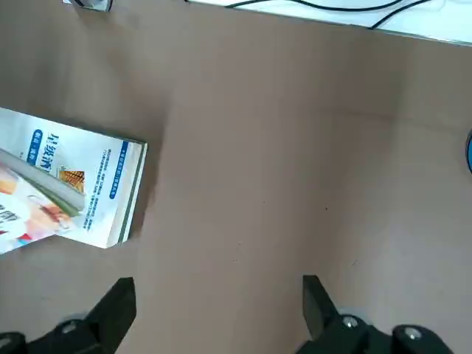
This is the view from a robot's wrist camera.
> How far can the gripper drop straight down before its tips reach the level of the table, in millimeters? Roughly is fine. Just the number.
319
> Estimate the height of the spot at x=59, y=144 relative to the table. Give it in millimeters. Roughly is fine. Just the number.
52
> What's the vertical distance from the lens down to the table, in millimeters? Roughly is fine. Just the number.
474
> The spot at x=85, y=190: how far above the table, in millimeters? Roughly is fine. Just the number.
53
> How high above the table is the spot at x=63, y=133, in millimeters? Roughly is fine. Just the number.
51
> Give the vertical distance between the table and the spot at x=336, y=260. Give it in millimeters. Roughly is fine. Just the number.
0
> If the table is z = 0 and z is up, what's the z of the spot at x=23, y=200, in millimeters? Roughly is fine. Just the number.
118
